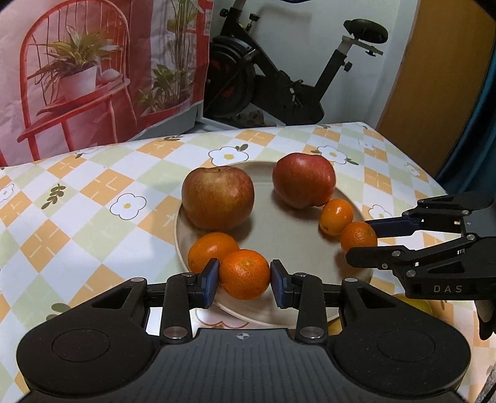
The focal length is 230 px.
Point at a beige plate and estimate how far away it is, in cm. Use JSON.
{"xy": [281, 232], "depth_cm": 23.3}
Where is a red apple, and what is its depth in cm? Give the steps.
Pixel: (303, 179)
Opposite edges: (301, 153), (307, 206)
Apparent size = √((307 − 301)² + (206 − 153)²) = 53 px
True size ≈ 5.6 cm
Distance = focal length × true size / apparent size = 230 × 5.6 / 53 = 24.3 cm
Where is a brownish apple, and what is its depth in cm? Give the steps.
Pixel: (217, 196)
Opposite edges: (182, 201), (254, 196)
Apparent size = √((254 − 182)² + (201 − 196)²) = 72 px
True size ≈ 6.3 cm
Distance = focal length × true size / apparent size = 230 × 6.3 / 72 = 20.1 cm
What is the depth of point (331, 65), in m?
0.87
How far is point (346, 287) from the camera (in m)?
0.09
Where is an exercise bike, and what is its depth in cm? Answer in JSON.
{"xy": [233, 84], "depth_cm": 113.2}
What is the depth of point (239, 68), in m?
1.05
